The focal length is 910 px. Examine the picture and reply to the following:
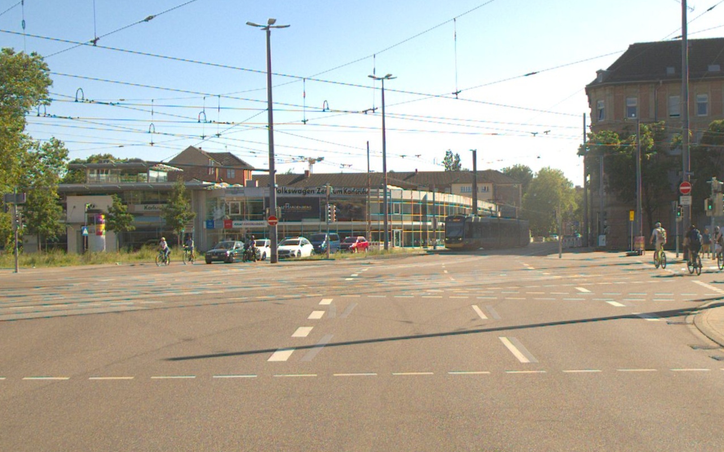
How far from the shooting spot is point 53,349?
1311 cm

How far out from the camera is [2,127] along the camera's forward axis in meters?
70.8

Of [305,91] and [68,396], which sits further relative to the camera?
[305,91]

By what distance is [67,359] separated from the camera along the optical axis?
1216 cm

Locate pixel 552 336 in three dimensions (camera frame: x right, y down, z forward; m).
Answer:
(3.08, 1.71, 14.60)

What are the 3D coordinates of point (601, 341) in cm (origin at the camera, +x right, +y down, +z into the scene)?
(374, 172, 1402)

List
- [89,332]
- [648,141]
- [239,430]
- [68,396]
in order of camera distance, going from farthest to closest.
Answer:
[648,141]
[89,332]
[68,396]
[239,430]

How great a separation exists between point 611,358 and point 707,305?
9.28 m

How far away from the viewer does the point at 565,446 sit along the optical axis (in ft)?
22.2

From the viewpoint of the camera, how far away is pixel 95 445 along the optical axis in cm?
706

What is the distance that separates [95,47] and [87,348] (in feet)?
29.3

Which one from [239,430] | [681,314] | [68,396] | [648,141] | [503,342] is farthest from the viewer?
[648,141]

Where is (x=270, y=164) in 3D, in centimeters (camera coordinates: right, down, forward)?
(-544, -351, 5510)

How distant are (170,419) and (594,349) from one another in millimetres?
6990

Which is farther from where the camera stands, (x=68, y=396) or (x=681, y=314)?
(x=681, y=314)

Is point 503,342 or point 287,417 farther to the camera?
point 503,342

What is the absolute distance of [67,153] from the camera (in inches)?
3107

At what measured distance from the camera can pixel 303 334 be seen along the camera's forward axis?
597 inches

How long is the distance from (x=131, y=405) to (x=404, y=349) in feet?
16.9

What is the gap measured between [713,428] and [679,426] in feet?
0.91

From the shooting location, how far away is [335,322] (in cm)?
1699

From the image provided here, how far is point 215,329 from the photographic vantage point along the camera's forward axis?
15.9m

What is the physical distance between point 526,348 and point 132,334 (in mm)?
6448
